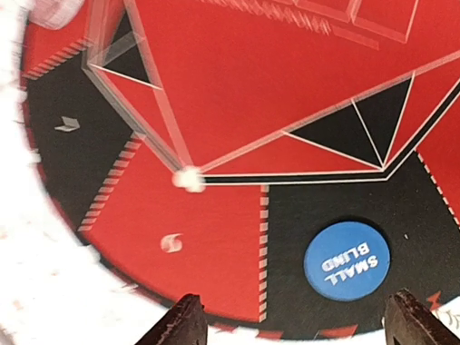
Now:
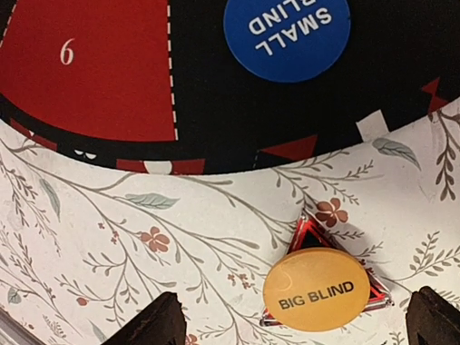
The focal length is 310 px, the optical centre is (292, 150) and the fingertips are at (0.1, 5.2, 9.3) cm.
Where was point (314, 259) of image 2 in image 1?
out of view
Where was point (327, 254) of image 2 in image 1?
out of view
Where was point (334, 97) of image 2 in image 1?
[370, 306]
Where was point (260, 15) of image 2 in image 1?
[331, 259]
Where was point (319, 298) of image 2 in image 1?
out of view
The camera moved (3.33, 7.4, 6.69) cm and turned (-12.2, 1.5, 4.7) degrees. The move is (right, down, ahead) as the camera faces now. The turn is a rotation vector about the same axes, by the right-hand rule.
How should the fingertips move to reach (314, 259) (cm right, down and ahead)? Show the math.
In image 1: out of view, so can't triangulate
Estimated depth ~ 12.4 cm
Right of the camera = (x - centre x) * depth / focal length = (314 - 292) * 12.4 / 310 = 0.9 cm
Down from the camera = (y - centre y) * depth / focal length = (259 - 150) * 12.4 / 310 = 4.4 cm
From the fingertips = (right, down, depth) - fingertips = (0.9, 4.4, 12.4) - (0.1, 5.2, 9.3) = (0.8, -0.8, 3.1) cm
Would closing now pinch that exact spot? no
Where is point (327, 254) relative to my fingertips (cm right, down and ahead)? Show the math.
In image 1: out of view, so can't triangulate
Estimated depth ~ 12.3 cm
Right of the camera ~ 1.5 cm
Down from the camera ~ 4.3 cm
From the fingertips = (right, down, depth) - fingertips = (1.5, 4.3, 12.3) - (0.1, 5.2, 9.3) = (1.4, -0.9, 3.0) cm
Would closing now pinch that exact spot? no
